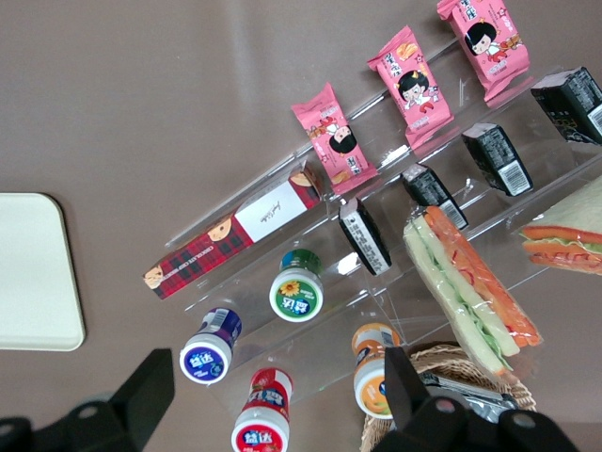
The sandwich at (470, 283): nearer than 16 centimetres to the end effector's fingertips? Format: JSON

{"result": false}

